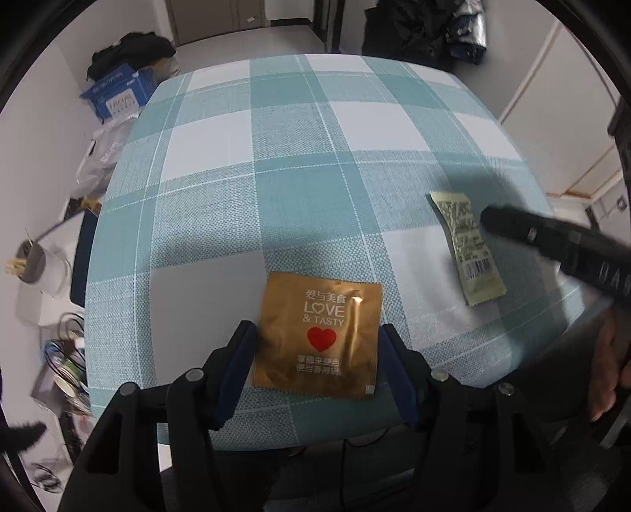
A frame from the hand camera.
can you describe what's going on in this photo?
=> a gripper with two dark jaws is reaching over a table with a teal and white checked cover, with a gold packet with a red heart between its jaws. a slim pale green packet lies further right, near another dark tool and part of someone's hand. around the table there's some clutter, including cables, a blue box and a cup holding some sticks.
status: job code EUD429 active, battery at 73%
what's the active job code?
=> EUD429
Estimate the camera's range to the spot at 263,64. Measure in millimeters. Number only.
=> 211
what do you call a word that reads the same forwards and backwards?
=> it's called a palindrome, like 'level'.
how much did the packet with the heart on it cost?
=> can't tell from the photo
